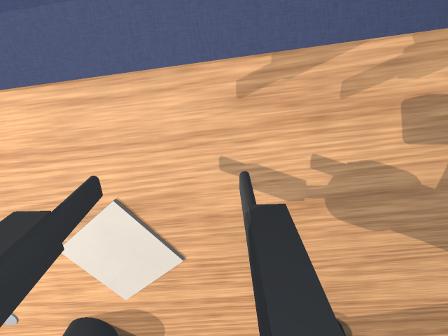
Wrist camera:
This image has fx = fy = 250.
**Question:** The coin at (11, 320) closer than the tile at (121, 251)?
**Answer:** No.

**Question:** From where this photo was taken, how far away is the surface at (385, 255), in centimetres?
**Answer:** 29 cm.

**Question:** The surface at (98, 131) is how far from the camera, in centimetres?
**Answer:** 24 cm.

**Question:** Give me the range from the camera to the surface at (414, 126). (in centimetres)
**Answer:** 23 cm.

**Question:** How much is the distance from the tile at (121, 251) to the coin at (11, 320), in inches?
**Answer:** 9 in.

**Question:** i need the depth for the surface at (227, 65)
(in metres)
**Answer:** 0.22 m.

